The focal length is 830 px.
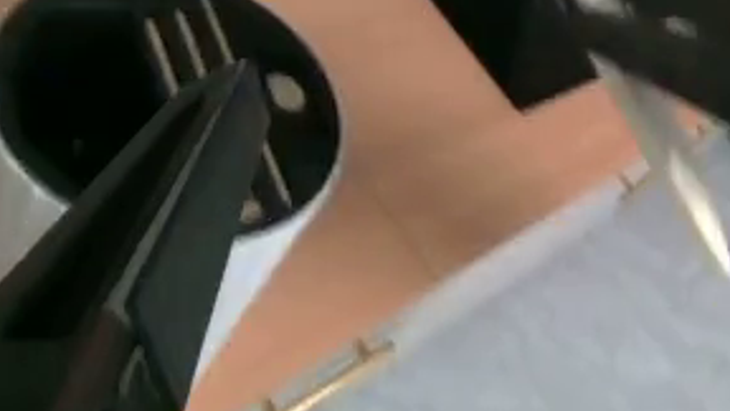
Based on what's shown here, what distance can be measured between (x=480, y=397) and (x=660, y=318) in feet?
1.792

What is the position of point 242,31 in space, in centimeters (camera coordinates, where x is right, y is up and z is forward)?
(-5.2, 7.7, 36.9)

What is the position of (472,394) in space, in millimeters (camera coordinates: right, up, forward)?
(200, -339, 1518)

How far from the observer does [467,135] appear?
0.673 m

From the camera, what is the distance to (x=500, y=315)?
162.3 cm

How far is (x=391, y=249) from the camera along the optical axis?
22.85 inches

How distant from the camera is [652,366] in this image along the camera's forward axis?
173.7cm

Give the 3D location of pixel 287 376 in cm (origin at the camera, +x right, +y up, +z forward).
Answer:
(-4.1, -9.7, 50.2)

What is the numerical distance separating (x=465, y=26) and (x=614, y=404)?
114.5 cm

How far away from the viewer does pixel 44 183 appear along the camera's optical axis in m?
0.299

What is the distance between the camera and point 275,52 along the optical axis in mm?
371

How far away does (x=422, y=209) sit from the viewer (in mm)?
613

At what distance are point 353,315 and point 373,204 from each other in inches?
3.51

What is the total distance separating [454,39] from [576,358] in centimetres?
109.6

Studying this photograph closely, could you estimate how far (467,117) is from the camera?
2.244 ft

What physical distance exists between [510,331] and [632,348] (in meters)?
0.314

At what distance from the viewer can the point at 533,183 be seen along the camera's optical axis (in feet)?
2.233

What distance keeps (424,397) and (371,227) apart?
3.110 feet
